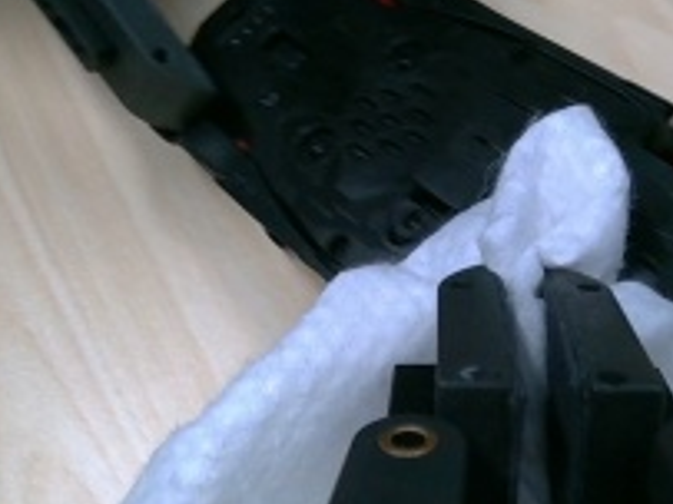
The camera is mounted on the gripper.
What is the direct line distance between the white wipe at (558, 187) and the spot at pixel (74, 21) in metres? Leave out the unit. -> 0.106
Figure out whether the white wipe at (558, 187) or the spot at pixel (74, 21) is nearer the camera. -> white wipe at (558, 187)
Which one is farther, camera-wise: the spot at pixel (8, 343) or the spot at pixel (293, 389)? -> spot at pixel (8, 343)
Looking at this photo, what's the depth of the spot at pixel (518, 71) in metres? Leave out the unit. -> 0.153
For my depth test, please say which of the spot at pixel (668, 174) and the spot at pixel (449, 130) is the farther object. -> spot at pixel (449, 130)
